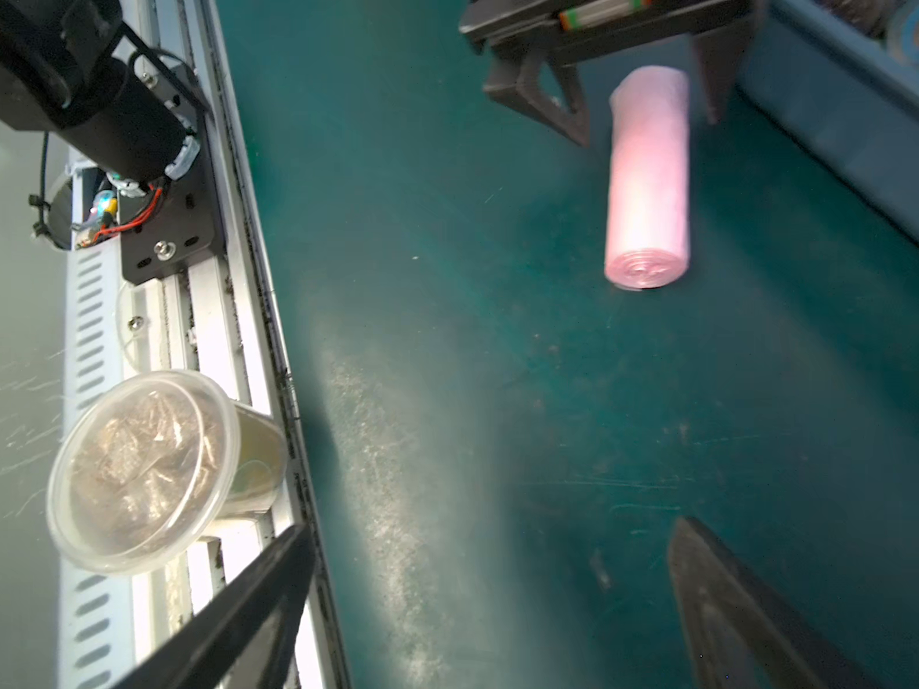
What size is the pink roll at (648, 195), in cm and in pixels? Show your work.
True size: about 13.2 cm
Opposite edges: (646, 287), (653, 66)
Size in the image = sqrt((653 - 646)^2 + (287 - 66)^2) = 221 px
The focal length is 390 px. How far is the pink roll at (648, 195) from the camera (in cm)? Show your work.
Depth = focal length * true size / size in the image = 390 * 13.2 / 221 = 23.3 cm
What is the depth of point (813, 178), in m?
0.24
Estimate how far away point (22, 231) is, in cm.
31.8
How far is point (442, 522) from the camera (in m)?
0.20
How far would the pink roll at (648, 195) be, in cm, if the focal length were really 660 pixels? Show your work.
Depth = focal length * true size / size in the image = 660 * 13.2 / 221 = 39.4 cm
